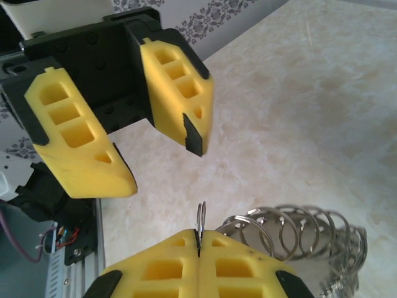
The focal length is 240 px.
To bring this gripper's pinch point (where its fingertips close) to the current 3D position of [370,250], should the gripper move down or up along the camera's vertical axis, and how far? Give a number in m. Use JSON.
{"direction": "down", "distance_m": 0.072}

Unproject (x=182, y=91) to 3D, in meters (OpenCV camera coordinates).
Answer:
(-0.008, -0.030, 0.123)

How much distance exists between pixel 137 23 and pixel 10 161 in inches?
15.43

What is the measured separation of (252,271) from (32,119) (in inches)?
3.87

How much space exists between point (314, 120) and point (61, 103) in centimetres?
38.7

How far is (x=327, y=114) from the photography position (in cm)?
39.4

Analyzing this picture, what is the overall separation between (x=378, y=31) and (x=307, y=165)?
316 millimetres

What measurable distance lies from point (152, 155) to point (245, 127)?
21.1cm

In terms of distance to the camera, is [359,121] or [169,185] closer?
[359,121]

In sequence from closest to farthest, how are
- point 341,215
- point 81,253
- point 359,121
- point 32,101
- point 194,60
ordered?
point 32,101
point 194,60
point 341,215
point 359,121
point 81,253

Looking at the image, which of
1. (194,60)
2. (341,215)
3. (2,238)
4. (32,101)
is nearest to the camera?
(32,101)

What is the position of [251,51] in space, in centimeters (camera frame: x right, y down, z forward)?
(13.1, -25.1, 60.8)

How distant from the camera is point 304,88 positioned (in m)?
0.45

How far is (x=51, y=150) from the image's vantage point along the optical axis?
93 millimetres

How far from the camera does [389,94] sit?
14.27 inches

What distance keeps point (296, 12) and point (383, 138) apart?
450mm

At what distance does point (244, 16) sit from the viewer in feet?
2.32

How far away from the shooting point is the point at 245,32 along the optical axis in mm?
681

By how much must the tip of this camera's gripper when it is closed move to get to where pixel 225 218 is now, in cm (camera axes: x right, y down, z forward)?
(3.9, 6.5, 27.1)

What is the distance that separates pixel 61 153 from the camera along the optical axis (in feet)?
0.31

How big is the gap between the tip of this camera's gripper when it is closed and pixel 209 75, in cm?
8.2

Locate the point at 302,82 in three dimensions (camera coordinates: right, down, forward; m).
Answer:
(0.196, -0.131, 0.462)

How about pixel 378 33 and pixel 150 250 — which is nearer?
pixel 150 250

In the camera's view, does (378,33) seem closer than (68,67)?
No

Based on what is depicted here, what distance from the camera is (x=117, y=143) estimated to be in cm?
63.6

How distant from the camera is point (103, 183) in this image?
100 millimetres

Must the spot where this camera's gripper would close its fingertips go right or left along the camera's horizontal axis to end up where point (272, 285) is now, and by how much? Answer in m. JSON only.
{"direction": "right", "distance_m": 0.017}
